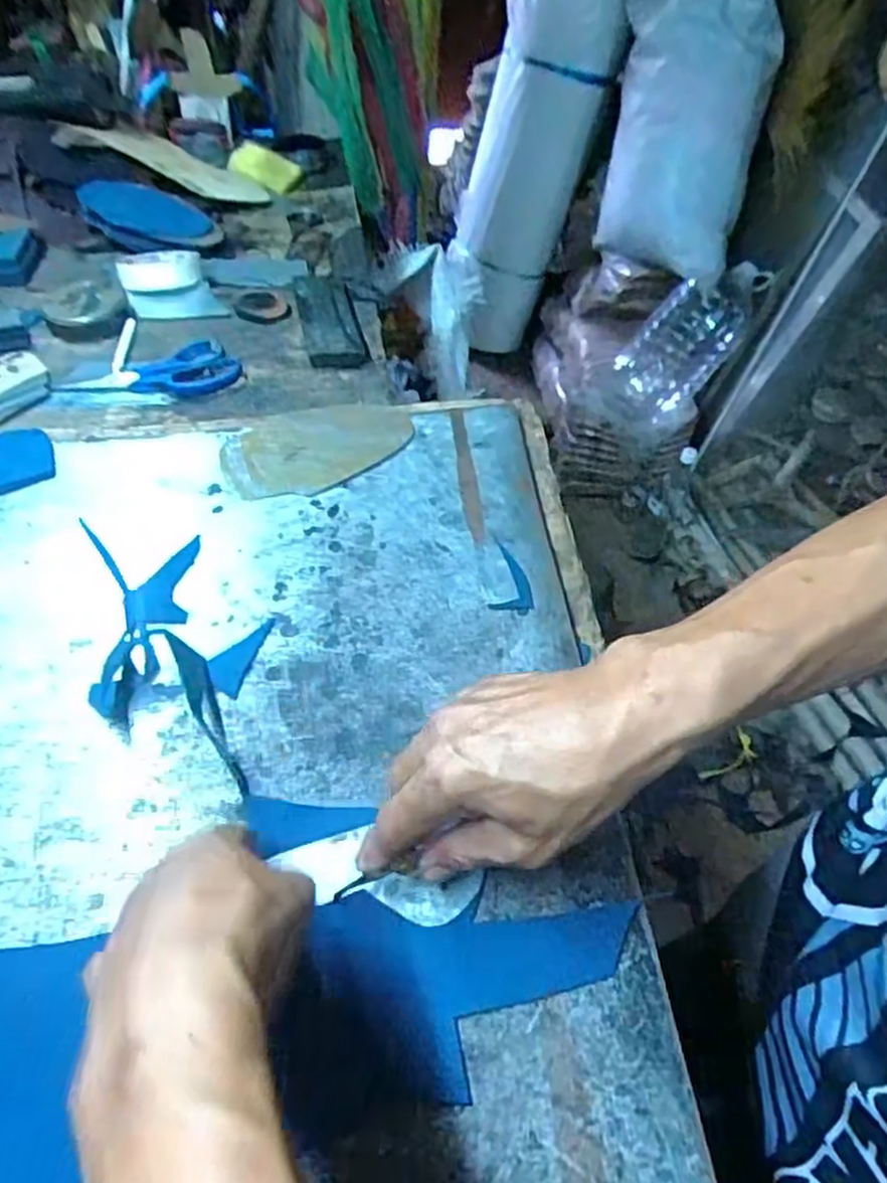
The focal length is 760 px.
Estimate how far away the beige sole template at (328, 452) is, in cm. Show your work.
Edge pixels: (221, 465), (414, 435)
Actual span across the view ≈ 15.0 cm
Apparent span = √((414 - 221)² + (465 - 435)²) = 195 px
Distance from the camera = focal length · actual span / apparent span = 760 · 15.0 / 195 = 58.5 cm
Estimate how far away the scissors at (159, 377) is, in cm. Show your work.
Edge pixels: (56, 391), (212, 342)
Actual span across the view ≈ 14.5 cm
Apparent span = √((212 - 56)² + (391 - 342)²) = 164 px
Distance from the camera = focal length · actual span / apparent span = 760 · 14.5 / 164 = 67.2 cm
